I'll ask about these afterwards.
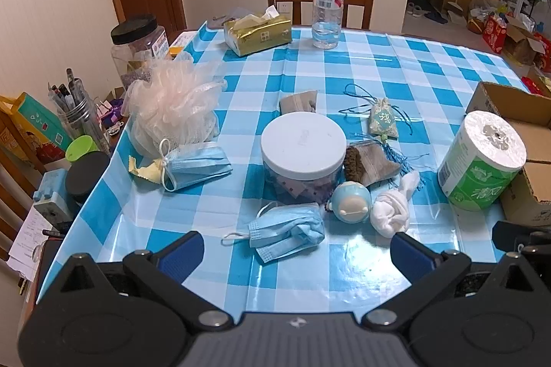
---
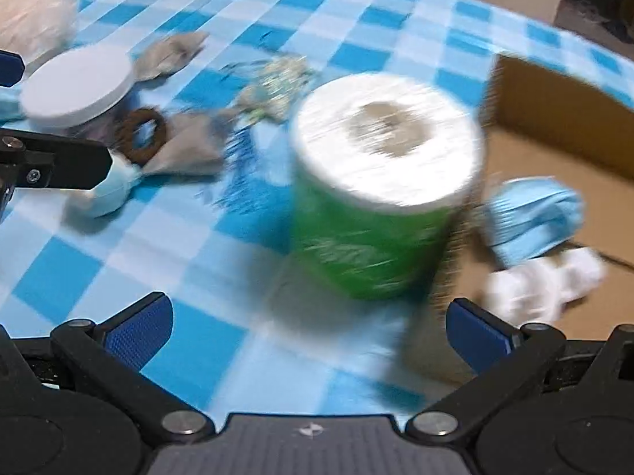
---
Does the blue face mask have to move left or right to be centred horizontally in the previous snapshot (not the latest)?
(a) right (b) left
a

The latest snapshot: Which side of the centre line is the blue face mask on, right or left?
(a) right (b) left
a

